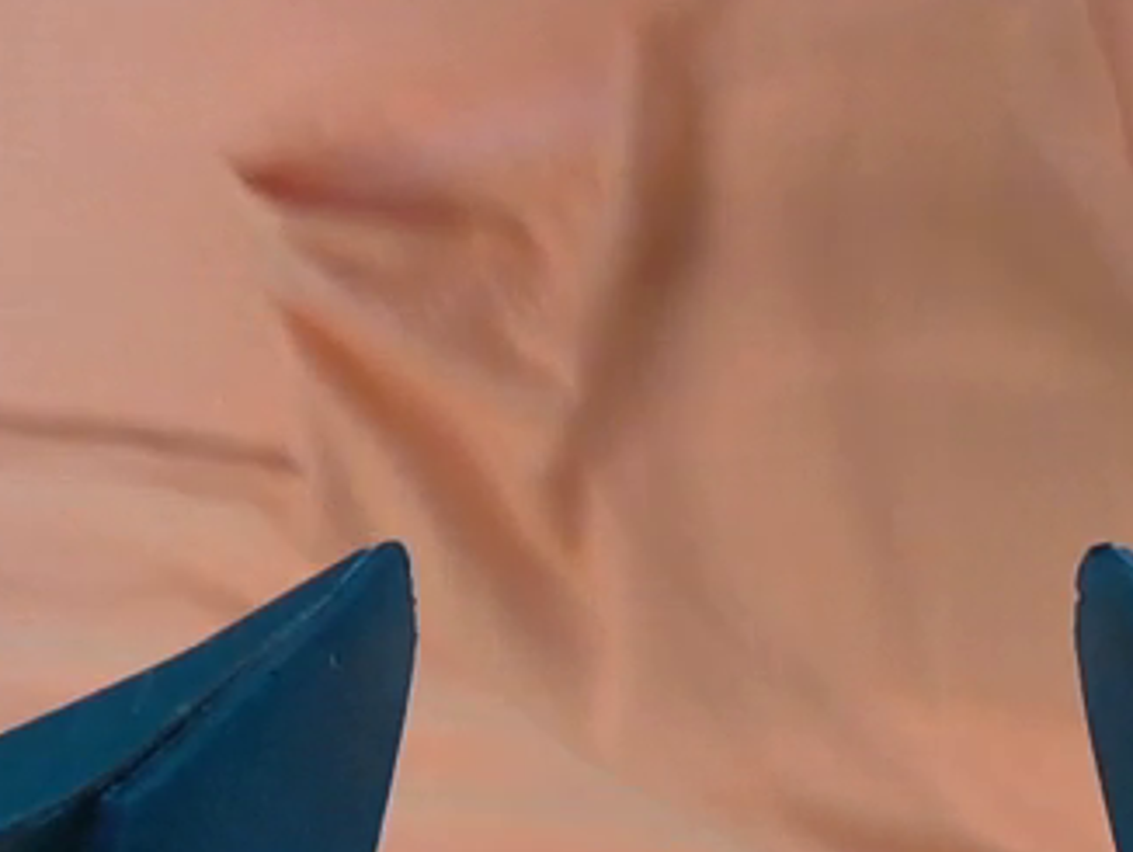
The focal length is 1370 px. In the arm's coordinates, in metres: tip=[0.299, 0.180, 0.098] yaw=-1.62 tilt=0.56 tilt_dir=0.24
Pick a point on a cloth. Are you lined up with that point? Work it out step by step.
Cloth: pixel (752, 109)
Where the gripper would land: (838, 357)
Error right in the image ≈ -0.014 m
Error up in the image ≈ 0.041 m
Image right, in the arm's axes = (cos(yaw), sin(yaw)) = (cos(-1.62), sin(-1.62)) = (-0.049, -0.999)
Image up, in the arm's axes = (-sin(yaw), cos(yaw)) = (0.999, -0.049)
Move = error right × image right + error up × image up = -0.014 × (-0.049, -0.999) + 0.041 × (0.999, -0.049) = (0.042, 0.012) m
Goal = tip + move = (0.299, 0.180) + (0.042, 0.012) = (0.341, 0.192) m
Length of the move = √(0.042² + 0.012²) = 0.044 m
Lined up (within 0.02 m)? 0.044 ≥ 0.02, so no
